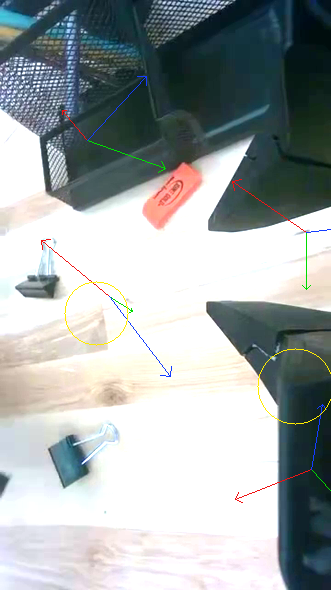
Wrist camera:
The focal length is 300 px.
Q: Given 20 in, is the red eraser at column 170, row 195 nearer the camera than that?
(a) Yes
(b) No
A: a
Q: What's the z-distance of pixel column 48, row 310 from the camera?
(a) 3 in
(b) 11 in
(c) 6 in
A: b
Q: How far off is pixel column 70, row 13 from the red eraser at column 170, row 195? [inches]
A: 5 in
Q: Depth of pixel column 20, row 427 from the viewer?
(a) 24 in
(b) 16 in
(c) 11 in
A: c
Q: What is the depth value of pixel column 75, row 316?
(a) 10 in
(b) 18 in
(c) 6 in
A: a
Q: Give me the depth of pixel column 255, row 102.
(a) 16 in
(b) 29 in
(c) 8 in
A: c
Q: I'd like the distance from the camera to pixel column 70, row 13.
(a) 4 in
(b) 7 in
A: b
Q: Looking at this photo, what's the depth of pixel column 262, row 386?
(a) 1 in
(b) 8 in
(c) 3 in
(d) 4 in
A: b
